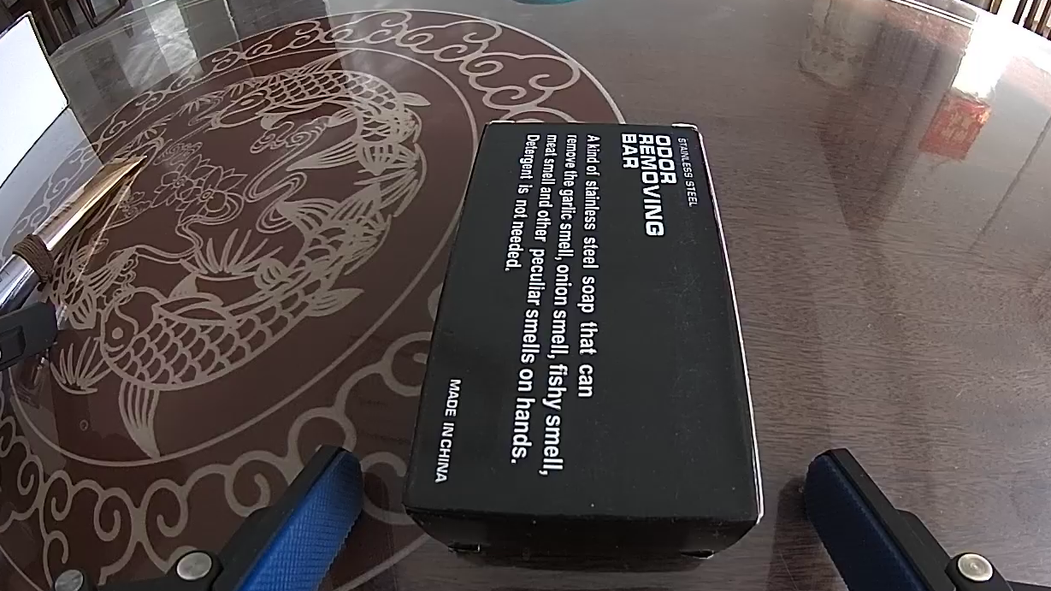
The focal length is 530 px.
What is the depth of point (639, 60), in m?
0.242
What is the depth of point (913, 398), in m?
0.130
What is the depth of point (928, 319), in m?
0.147
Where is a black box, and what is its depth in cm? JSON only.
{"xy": [587, 407], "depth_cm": 9.4}
